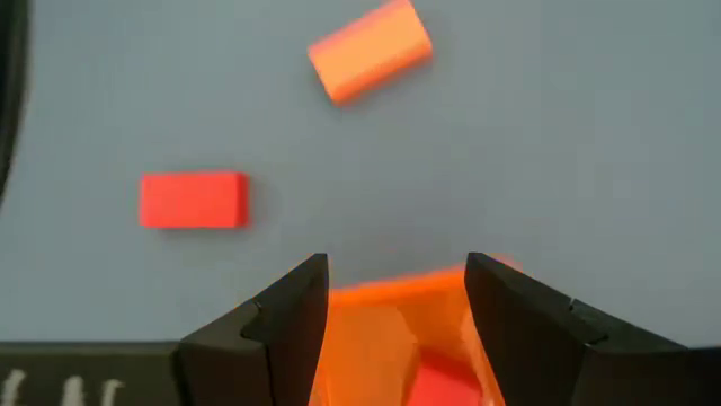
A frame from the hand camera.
| lateral gap from the gripper to the red block at [444, 378] | Right: 2.6 centimeters. |
| fingertips to the orange-red tray at [383, 327] | 9.3 centimeters. |
| wrist image vertical delta from the gripper axis to the red block at [444, 378] | Down: 7.5 centimeters. |
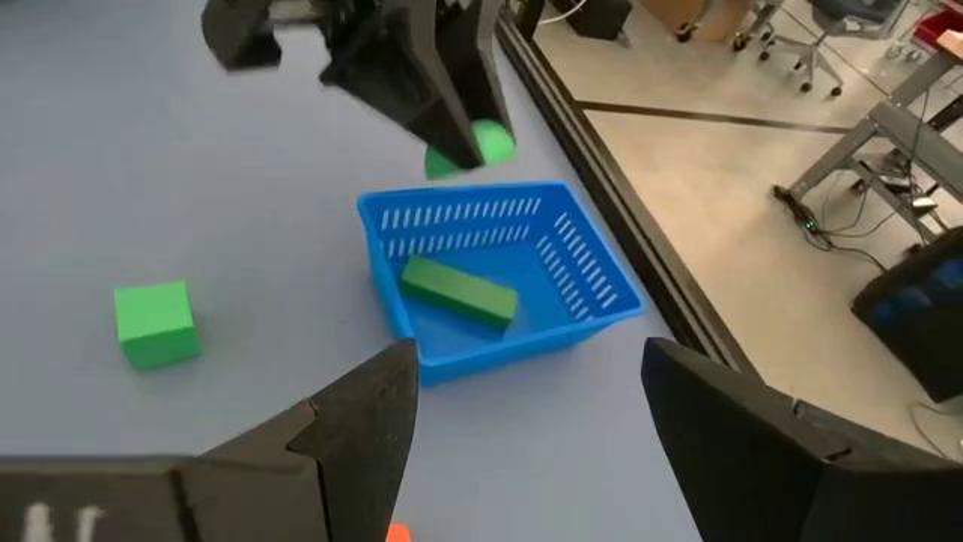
| lateral gap from the gripper to the long green block at [458, 291] | Left: 2.7 centimeters. |
| fingertips to the green cube at [155, 325] | 19.6 centimeters. |
| wrist image vertical delta from the gripper axis to the rounded green block at [485, 146] | Up: 3.1 centimeters. |
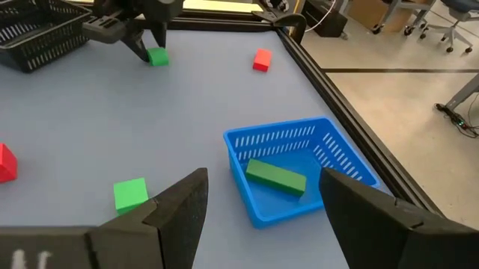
| lateral gap from the gripper to the long green block at [276, 177] | Right: 3.3 centimeters. |
| wrist image vertical delta from the gripper axis to the long green block at [276, 177] | Down: 9.6 centimeters. |
